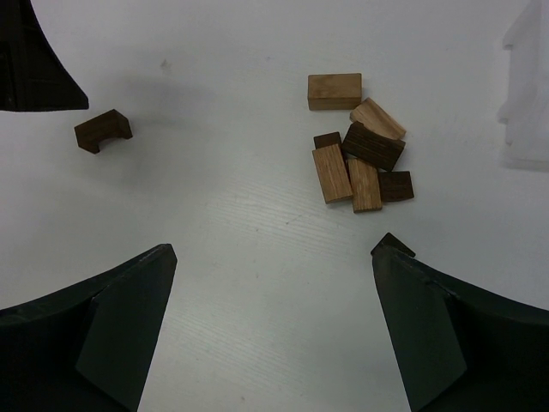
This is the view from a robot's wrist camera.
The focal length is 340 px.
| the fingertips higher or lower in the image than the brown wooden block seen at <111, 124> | lower |
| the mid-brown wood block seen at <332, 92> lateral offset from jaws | 6.6 cm to the right |
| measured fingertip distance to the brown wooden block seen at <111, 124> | 35.0 cm |
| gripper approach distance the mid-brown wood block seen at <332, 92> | 25.7 cm |
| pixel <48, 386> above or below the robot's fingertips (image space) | below |
